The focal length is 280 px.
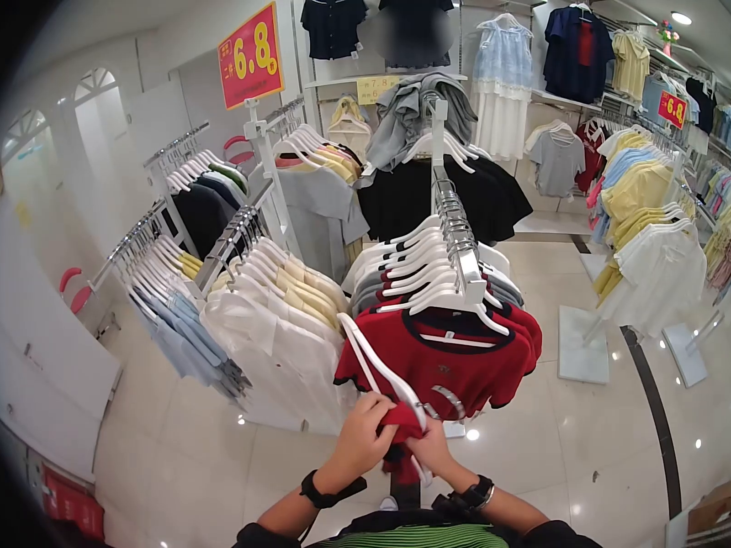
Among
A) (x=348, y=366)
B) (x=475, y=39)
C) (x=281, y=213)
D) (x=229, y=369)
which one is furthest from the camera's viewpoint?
(x=475, y=39)

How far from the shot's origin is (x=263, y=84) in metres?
0.485

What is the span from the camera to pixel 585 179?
5.769ft

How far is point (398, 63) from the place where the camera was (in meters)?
1.533

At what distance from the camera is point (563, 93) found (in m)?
1.419

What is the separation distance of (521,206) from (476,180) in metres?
0.160

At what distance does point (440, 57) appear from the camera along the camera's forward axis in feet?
4.611

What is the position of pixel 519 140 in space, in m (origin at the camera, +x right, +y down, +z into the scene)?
(1.175, -1.054, 1.793)

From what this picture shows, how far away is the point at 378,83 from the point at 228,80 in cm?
139.7

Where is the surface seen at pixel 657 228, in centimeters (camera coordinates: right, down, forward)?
(110.7, -17.4, 63.5)

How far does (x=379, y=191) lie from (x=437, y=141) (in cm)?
23.2

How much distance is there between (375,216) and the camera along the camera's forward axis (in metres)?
0.834

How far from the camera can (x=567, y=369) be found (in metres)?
1.370

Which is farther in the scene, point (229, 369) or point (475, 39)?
point (475, 39)

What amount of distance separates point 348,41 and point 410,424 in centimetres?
210.0

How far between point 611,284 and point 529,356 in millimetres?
916

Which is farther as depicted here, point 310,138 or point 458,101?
point 310,138

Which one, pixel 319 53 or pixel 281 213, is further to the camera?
pixel 319 53

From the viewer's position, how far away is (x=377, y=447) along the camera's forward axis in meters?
0.309

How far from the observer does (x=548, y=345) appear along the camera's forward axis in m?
1.578

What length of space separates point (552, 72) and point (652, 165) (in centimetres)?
126.8

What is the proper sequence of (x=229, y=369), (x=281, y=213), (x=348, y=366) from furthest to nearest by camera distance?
(x=229, y=369) > (x=281, y=213) > (x=348, y=366)

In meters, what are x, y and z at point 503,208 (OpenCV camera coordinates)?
(0.380, -0.185, 0.707)
